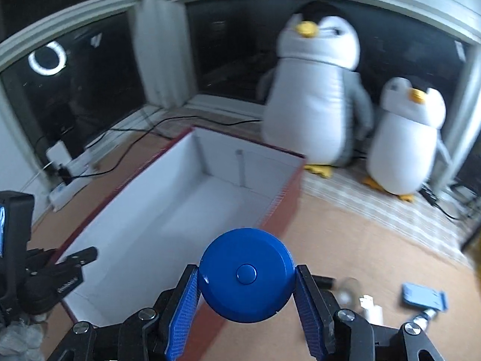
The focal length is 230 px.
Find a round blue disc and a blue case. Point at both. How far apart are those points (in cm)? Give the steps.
Round blue disc: pixel (247, 268), depth ≈ 10.8 cm
Blue case: pixel (418, 296), depth ≈ 23.6 cm
Offset in the image plane ≈ 25.1 cm
Depth offset = 23.6 - 10.8 = 12.8 cm
Distance = sqrt(offset in the image plane^2 + depth offset^2) = sqrt(25.1^2 + 12.8^2) = 28.2 cm
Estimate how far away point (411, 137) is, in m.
0.28
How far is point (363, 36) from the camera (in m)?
0.29
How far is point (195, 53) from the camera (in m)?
0.52
